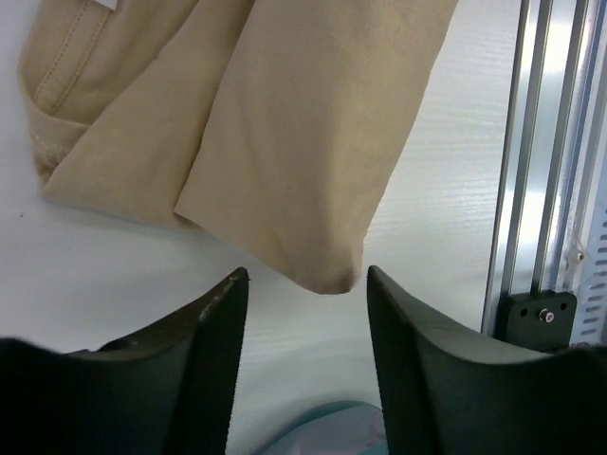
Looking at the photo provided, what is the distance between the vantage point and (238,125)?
0.159 metres

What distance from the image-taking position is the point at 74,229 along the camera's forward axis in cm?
19.4

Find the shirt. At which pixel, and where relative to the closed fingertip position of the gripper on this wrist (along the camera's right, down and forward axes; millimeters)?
(318, 142), offset (5, -51, -12)

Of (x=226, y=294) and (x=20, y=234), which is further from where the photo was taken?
(x=20, y=234)

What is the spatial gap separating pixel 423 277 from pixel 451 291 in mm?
29

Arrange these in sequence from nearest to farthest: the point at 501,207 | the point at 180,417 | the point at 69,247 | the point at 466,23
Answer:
the point at 180,417 → the point at 69,247 → the point at 466,23 → the point at 501,207

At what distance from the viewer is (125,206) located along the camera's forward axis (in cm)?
18.5

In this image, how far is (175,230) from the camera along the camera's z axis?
20.9cm

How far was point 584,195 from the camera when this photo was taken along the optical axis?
286 mm

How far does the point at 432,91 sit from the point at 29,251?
249 mm

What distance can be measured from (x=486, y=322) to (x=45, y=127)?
0.315 meters

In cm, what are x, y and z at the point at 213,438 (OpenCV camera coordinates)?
(-2.5, 5.5, 9.6)

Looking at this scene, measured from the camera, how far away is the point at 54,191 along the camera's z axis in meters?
0.177

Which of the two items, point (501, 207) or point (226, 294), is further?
point (501, 207)

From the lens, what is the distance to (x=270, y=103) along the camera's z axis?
0.150 meters

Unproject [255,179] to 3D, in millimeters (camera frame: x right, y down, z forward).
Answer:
(-22, -21, 157)

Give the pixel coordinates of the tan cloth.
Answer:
(285, 142)

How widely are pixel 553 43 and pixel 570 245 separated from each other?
0.153 metres

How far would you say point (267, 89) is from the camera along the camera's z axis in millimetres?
150
